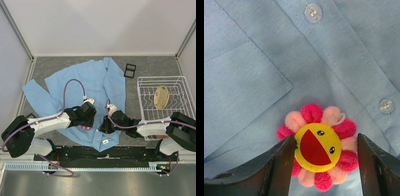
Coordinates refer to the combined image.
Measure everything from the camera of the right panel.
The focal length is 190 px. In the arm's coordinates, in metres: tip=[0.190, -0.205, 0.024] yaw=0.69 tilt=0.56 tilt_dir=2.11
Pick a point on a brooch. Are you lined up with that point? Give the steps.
Brooch: pixel (318, 147)
Where the gripper would land: (325, 140)
Error right in the image ~ -0.007 m
Error up in the image ~ -0.005 m
Image right, in the arm's axes = (cos(yaw), sin(yaw)) = (cos(0.69), sin(0.69)) = (0.771, 0.637)
Image up, in the arm's axes = (-sin(yaw), cos(yaw)) = (-0.637, 0.771)
Move = error right * image right + error up * image up = -0.007 * (0.771, 0.637) + (-0.005) * (-0.637, 0.771) = (-0.002, -0.008) m
Target = tip + move = (0.190, -0.205) + (-0.002, -0.008) = (0.188, -0.213) m
Length of the move = sqrt((-0.002)**2 + (-0.008)**2) = 0.008 m
Lined up (within 0.02 m)? 0.008 < 0.02, so yes
